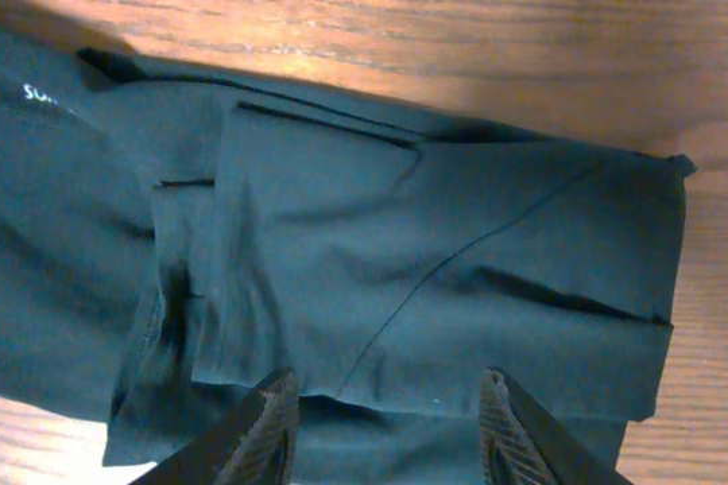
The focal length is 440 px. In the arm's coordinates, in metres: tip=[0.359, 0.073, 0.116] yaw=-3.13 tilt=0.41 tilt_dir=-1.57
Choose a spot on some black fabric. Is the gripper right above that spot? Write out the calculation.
Black fabric: pixel (233, 227)
Spot straight below the gripper: (389, 313)
Offset right in the picture ≈ -0.071 m
Offset up in the picture ≈ 0.039 m
Picture right, in the arm's axes = (cos(yaw), sin(yaw)) = (cos(-3.13), sin(-3.13)) = (-1.000, -0.012)
Picture up, in the arm's axes = (-sin(yaw), cos(yaw)) = (0.012, -1.000)
Move = offset right · picture right + offset up · picture up = -0.071 · (-1.000, -0.012) + 0.039 · (0.012, -1.000) = (0.071, -0.038) m
Goal = tip + move = (0.359, 0.073) + (0.071, -0.038) = (0.430, 0.035) m
Distance to move = √(0.071² + (-0.038)²) = 0.081 m
Lined up (within 0.02 m)? 0.081 ≥ 0.02, so no
